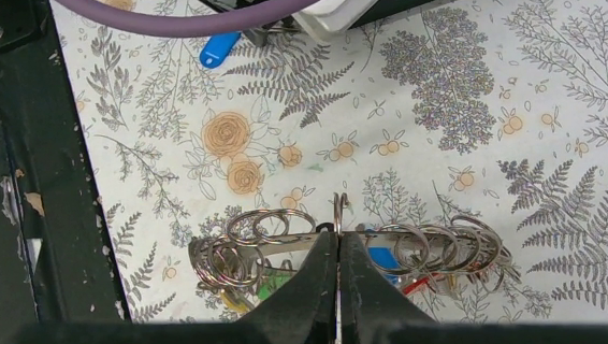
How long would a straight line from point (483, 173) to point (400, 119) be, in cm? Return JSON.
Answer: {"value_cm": 7.7}
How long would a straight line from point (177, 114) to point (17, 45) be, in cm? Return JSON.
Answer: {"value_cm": 17.7}
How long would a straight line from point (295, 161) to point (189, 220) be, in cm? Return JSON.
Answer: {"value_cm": 9.4}
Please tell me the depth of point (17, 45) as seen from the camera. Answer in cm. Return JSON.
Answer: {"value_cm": 44.8}
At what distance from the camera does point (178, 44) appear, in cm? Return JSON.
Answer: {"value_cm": 42.2}
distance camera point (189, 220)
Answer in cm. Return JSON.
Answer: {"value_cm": 36.7}
